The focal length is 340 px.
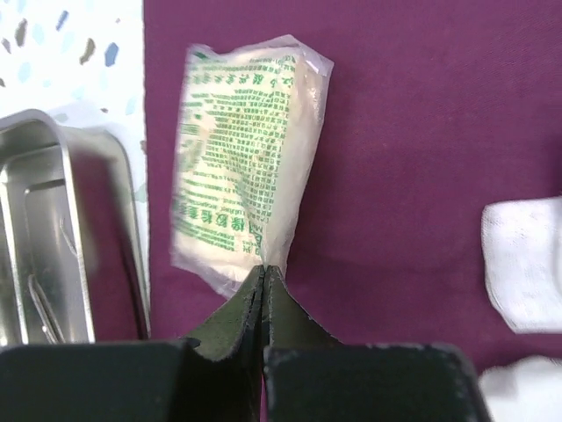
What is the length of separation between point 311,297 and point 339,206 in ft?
0.16

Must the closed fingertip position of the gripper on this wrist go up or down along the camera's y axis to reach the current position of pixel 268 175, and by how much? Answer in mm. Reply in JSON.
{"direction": "up", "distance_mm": 41}

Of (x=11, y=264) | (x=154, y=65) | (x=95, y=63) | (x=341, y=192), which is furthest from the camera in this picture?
(x=11, y=264)

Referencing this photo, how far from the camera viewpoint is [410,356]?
3.3 cm

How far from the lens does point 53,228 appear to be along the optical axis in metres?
0.25

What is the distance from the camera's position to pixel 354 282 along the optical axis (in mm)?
160

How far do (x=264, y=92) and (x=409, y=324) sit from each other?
0.12m

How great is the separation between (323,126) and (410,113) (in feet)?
0.13

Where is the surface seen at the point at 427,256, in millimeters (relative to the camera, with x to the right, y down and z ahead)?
(60, 18, 147)

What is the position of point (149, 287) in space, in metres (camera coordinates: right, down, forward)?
(-0.085, 0.046, 0.210)

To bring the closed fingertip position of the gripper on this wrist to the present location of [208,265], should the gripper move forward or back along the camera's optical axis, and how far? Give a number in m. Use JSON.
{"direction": "forward", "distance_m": 0.020}

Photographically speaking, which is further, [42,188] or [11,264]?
[11,264]

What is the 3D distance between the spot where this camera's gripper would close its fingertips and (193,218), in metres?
0.05

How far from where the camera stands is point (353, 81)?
0.503 ft

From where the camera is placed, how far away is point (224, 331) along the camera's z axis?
8.1 centimetres

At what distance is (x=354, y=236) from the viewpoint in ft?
0.52

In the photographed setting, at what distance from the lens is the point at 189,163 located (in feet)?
0.55

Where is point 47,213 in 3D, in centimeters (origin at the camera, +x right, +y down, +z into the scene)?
(-18.0, 0.0, 25.5)

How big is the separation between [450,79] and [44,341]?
1.087 feet

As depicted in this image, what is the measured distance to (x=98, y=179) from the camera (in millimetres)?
193

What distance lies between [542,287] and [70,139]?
22.5 centimetres

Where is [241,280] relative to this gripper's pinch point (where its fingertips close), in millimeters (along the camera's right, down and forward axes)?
(-13, 7, 13)

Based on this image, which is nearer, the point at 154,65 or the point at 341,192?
the point at 341,192

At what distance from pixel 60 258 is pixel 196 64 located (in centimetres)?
18.6

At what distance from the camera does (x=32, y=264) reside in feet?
0.88

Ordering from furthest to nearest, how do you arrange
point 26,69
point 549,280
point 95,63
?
point 26,69 → point 95,63 → point 549,280

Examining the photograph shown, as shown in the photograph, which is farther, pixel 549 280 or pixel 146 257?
pixel 146 257
